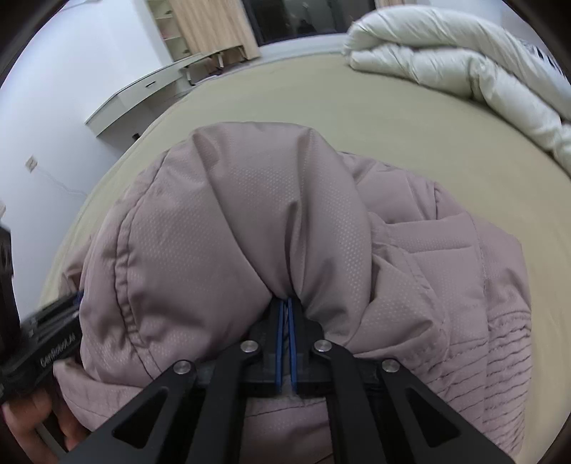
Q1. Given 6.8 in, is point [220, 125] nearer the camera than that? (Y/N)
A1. Y.

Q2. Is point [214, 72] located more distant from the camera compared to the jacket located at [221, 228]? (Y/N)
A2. Y.

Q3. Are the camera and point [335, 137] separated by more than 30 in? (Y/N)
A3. N.

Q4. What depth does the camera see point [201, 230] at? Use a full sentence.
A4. Point [201, 230] appears at a camera distance of 3.4 in.

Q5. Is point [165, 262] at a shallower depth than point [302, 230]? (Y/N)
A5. Y.

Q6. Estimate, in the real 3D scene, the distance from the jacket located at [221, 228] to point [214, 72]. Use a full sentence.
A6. Measured in 3D, the distance from the jacket located at [221, 228] to point [214, 72] is 100.6 in.

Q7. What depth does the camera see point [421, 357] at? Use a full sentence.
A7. In camera coordinates, point [421, 357] has a depth of 2.8 in.

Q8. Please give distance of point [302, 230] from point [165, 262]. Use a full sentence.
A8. A straight line from point [302, 230] to point [165, 262] would be 2.4 in long.

